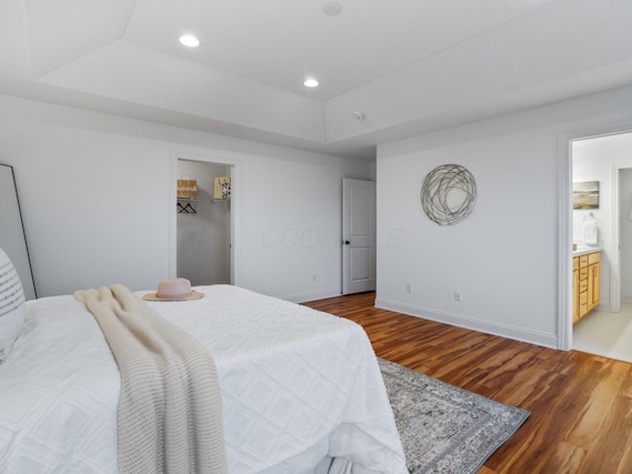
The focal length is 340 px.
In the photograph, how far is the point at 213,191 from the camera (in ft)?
19.3

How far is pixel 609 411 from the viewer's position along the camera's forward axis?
81.7 inches

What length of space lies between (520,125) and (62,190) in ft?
15.0

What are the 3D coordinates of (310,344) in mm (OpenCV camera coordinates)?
(-19, 416, 1330)

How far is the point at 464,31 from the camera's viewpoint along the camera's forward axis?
8.80 feet

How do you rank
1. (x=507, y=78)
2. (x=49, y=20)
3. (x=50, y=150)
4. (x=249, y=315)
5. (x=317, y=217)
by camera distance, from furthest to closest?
(x=317, y=217) > (x=50, y=150) > (x=507, y=78) > (x=49, y=20) > (x=249, y=315)

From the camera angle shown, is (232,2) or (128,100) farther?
(128,100)

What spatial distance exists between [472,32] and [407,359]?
9.01 ft

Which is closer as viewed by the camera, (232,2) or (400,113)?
(232,2)

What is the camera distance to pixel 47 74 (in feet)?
9.38

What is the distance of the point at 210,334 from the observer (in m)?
1.38

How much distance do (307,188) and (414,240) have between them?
1.84 metres

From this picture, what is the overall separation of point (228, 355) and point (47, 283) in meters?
3.20

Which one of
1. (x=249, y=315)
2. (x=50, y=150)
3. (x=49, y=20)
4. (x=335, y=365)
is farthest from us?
(x=50, y=150)

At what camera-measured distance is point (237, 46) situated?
299cm

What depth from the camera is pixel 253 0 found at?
2.40m

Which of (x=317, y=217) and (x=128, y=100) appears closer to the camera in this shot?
(x=128, y=100)

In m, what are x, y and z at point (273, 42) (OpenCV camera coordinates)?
(-0.35, -1.64, 2.92)

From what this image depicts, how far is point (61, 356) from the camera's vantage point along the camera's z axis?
1114 millimetres

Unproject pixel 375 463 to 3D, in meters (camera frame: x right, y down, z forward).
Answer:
(0.24, 0.91, 1.37)

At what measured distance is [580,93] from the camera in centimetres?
289

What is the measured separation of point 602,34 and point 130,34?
3514mm

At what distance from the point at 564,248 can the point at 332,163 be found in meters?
3.48
